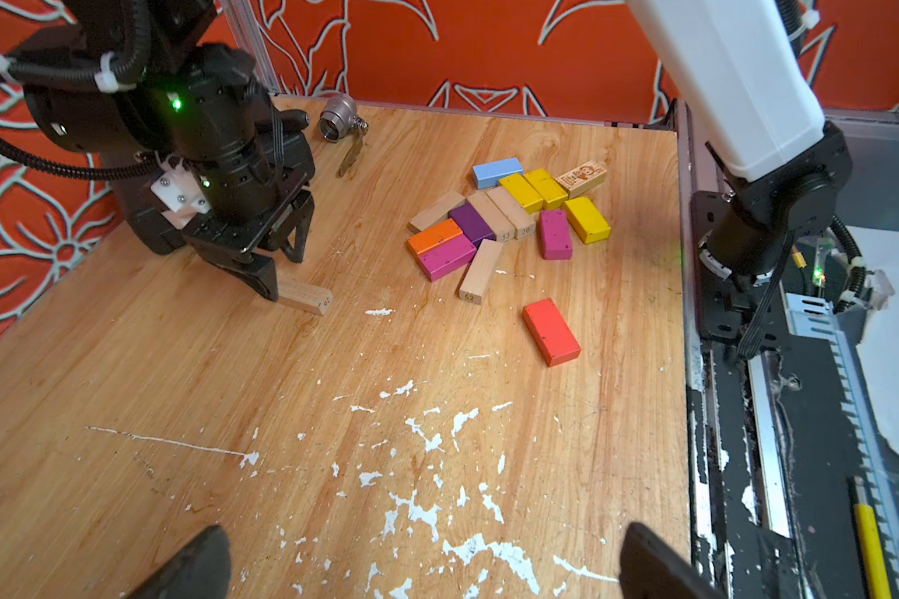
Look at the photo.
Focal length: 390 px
Tell me the sideways distance I'd have to cover to line up with the red block. Use centimetres. Format: JSON Positive means right.
=> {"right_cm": 12.0}
How far does the hand have to reach forward to get level with the red block? Use centimetres. Format: JSON
=> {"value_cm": 26.3}
